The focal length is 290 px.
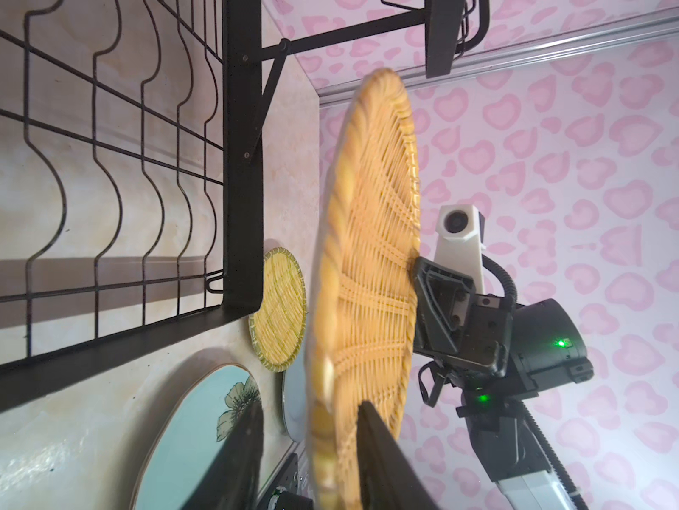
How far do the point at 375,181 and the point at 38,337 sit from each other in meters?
0.219

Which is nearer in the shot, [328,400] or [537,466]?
[328,400]

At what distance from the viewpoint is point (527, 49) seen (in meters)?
0.630

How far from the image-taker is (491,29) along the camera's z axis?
1.925 feet

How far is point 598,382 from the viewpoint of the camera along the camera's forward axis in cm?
64.1

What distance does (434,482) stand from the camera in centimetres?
70.5

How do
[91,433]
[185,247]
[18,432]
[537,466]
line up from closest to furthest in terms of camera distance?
[18,432], [91,433], [185,247], [537,466]

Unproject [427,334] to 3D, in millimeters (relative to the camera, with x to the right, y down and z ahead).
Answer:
(70, 61, 243)

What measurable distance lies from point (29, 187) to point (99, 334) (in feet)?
0.335

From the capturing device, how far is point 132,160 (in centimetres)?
21.2

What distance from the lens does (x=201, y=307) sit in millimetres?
298

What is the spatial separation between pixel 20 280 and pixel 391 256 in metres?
0.220

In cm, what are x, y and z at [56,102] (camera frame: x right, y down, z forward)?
(-18.0, -9.1, 16.1)

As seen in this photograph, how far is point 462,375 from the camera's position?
296 millimetres

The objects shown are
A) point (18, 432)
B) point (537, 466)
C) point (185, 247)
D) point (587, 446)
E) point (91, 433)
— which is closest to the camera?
point (18, 432)

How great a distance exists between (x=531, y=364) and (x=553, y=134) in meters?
0.567

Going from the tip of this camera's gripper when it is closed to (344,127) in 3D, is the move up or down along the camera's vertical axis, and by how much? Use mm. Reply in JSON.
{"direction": "up", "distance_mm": 84}

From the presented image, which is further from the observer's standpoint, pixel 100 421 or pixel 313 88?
pixel 313 88

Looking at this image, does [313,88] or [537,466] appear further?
[313,88]

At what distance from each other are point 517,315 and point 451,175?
1.586ft

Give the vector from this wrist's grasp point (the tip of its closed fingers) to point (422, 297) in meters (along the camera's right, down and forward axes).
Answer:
(0.072, -0.021, 0.126)

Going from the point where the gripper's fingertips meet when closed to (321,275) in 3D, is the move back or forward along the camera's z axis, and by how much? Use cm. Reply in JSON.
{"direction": "back", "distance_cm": 2.7}

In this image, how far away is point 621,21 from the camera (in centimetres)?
59.3

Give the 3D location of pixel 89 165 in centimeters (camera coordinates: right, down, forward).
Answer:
(-17.6, -5.9, 18.0)

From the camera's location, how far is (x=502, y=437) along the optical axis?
294 millimetres

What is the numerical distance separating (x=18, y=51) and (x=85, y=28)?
51 mm

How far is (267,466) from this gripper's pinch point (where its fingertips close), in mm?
447
